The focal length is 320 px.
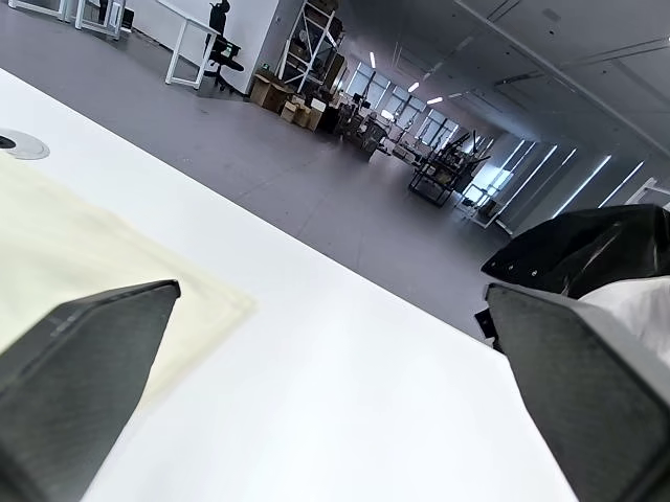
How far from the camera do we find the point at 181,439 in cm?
17.9

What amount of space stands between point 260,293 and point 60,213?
0.180 m

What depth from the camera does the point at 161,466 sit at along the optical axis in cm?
16.3

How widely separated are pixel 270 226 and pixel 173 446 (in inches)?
12.17

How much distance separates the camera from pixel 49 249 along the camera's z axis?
0.234 metres

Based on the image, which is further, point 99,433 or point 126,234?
point 126,234

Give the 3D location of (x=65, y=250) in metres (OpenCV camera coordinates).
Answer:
(-0.204, -0.014, 0.241)

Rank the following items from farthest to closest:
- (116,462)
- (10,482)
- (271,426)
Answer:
(271,426)
(116,462)
(10,482)

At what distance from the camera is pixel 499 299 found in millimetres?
92

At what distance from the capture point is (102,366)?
0.211 ft

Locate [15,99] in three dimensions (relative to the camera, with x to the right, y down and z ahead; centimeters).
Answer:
(-37.7, -19.9, 36.5)

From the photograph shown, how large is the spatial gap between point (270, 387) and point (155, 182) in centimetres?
29.1

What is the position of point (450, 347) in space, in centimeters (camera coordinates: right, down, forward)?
(15.6, 10.6, 42.8)

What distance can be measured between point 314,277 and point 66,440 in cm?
33.9

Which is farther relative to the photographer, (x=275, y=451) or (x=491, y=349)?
(x=491, y=349)

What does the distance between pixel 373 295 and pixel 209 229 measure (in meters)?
0.222

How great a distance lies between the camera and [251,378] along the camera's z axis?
0.773ft

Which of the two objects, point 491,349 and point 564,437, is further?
point 491,349

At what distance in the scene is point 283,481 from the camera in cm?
18.8

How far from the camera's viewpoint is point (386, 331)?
14.92 inches

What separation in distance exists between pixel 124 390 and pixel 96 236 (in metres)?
0.255

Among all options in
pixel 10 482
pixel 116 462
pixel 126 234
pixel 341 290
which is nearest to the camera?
pixel 10 482

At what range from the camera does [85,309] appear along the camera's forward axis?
0.061 m
